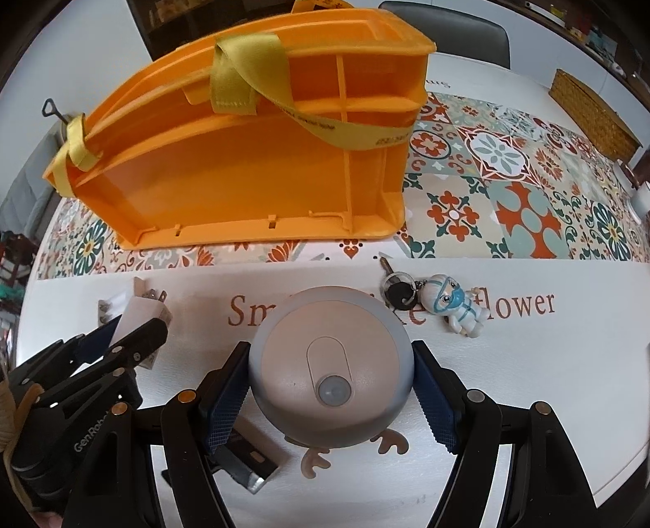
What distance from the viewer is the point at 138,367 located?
17.0 centimetres

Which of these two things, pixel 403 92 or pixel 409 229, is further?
pixel 409 229

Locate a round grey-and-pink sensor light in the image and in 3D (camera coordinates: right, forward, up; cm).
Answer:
(331, 366), at (0.2, 8.8, -3.7)

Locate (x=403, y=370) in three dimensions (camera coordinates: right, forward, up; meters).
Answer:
(0.030, 0.089, -0.041)

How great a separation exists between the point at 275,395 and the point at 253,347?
0.88 inches

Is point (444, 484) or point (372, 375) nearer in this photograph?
point (372, 375)

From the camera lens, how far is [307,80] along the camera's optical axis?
0.084 metres

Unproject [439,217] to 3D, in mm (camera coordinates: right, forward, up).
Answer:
(97, 201, 41)

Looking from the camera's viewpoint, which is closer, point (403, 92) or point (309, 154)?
point (403, 92)

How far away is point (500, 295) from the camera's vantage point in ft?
0.539

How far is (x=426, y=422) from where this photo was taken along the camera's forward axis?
13.4cm

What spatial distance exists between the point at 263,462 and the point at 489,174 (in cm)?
32.3

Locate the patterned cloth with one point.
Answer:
[513, 193]

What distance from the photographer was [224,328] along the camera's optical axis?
17.9 cm

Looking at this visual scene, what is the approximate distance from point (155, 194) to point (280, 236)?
4.29 inches

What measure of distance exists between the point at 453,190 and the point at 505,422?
207 mm

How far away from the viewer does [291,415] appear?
84 mm

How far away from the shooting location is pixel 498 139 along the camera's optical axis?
0.248 m

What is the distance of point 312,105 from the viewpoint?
94mm
